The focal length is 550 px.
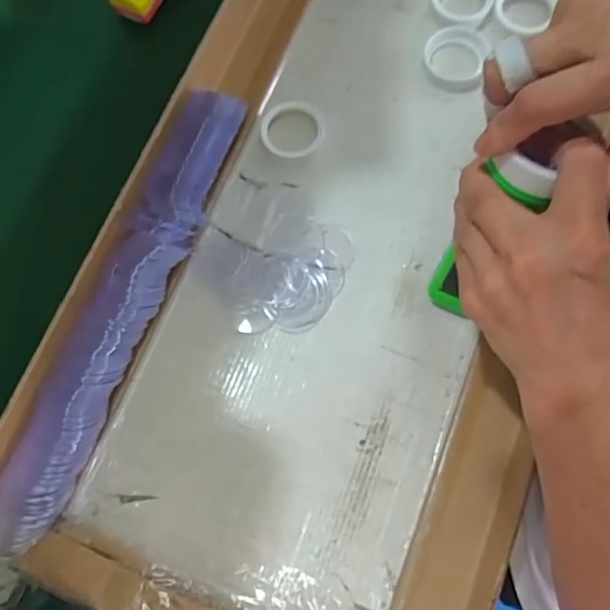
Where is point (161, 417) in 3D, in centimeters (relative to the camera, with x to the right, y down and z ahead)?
(-10.6, 8.3, 40.3)

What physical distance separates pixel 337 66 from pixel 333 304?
0.742 ft

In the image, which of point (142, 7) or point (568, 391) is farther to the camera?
point (142, 7)

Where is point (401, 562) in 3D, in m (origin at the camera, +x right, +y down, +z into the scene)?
(0.065, 0.175, 0.370)

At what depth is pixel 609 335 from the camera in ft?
0.836

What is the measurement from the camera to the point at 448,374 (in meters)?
0.403

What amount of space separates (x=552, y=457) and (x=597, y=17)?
0.203 metres

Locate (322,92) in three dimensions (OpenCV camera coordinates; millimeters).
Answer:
(16, -185, 475)

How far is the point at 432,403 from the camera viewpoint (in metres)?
0.398

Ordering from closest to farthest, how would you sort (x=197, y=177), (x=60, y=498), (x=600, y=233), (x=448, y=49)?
(x=600, y=233), (x=60, y=498), (x=197, y=177), (x=448, y=49)

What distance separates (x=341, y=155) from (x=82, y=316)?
0.237m

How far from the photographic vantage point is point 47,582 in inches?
14.25

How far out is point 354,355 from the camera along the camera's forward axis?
41.1 centimetres

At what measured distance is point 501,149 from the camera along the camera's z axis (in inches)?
10.48

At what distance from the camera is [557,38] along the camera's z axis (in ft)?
0.789

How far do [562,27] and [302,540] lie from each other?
33.5 cm

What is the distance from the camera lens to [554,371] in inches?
10.48

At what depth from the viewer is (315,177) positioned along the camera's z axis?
443 millimetres

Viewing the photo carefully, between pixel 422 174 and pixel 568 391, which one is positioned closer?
pixel 568 391

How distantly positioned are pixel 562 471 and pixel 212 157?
0.323 m

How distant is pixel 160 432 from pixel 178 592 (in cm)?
10.7

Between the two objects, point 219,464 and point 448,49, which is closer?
point 219,464

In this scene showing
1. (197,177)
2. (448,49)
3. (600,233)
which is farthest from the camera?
(448,49)
